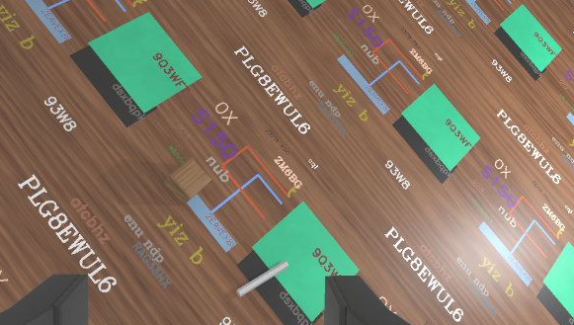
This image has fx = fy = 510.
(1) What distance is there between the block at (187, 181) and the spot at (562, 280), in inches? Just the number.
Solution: 17.3
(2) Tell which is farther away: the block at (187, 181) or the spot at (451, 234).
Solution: spot at (451, 234)
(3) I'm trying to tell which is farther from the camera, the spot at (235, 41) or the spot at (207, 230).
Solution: spot at (235, 41)
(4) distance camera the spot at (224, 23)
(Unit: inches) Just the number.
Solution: 20.7
